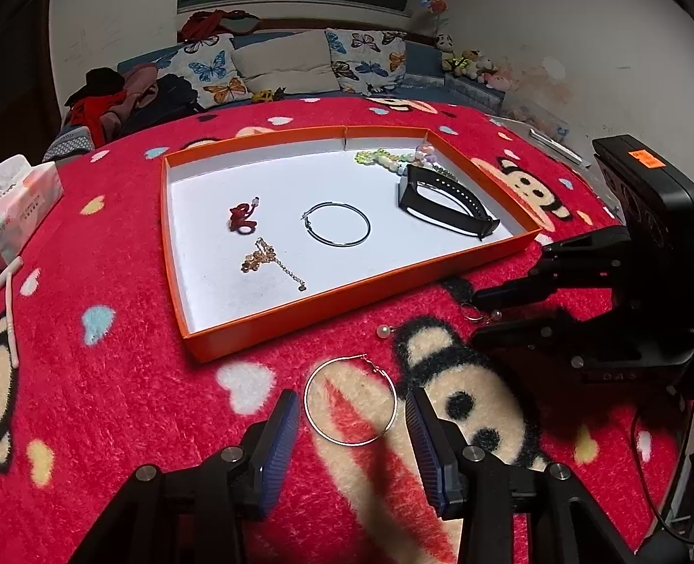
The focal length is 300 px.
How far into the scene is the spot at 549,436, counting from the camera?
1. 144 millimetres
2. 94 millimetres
1
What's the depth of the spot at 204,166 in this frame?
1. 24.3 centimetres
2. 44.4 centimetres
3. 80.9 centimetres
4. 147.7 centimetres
1
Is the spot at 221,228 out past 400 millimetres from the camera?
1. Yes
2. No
2
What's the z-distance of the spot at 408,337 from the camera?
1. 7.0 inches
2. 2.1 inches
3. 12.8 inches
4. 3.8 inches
1
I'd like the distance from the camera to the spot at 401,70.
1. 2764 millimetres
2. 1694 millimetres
2
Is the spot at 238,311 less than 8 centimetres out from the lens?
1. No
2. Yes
1
